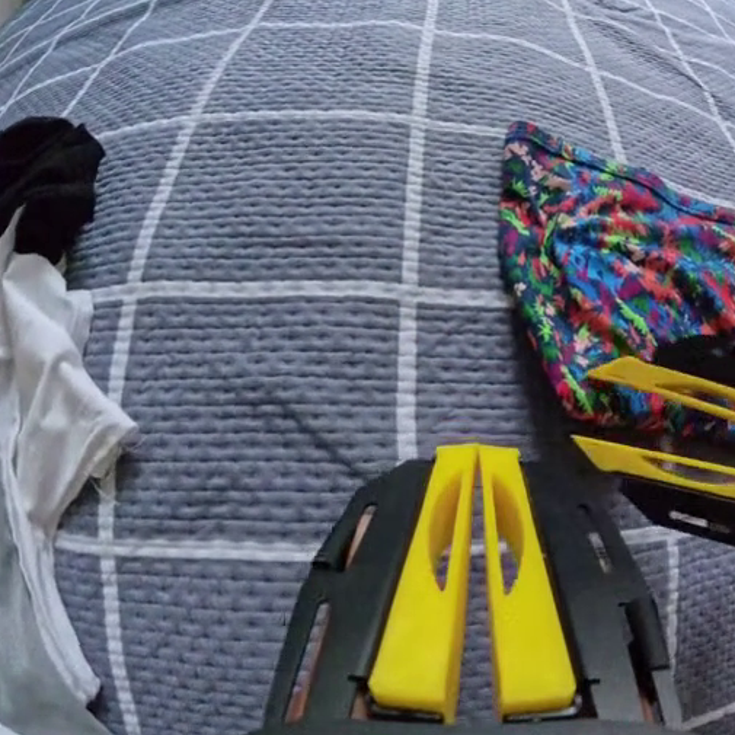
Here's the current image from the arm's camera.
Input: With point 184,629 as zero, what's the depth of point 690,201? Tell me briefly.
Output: Point 690,201 sits deeper in the scene than point 184,629, by 3.5 in.
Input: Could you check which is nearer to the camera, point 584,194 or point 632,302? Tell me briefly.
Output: Looking at point 584,194 and point 632,302, what sits nearer the lens is point 632,302.
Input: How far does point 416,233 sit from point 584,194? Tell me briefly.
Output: Taking depth into account, point 584,194 and point 416,233 are 4.9 in apart.
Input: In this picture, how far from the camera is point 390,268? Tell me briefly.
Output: Relative to the camera, point 390,268 sits at a depth of 9.7 in.
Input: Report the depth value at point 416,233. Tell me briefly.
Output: In camera coordinates, point 416,233 has a depth of 10.0 in.
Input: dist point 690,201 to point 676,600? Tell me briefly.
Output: A straight line from point 690,201 to point 676,600 would be 12.9 in long.
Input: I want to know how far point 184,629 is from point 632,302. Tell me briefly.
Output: Between point 184,629 and point 632,302, the distance is 12.7 in.
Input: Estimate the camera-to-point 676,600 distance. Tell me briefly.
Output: Point 676,600 sits 7.0 in from the camera.
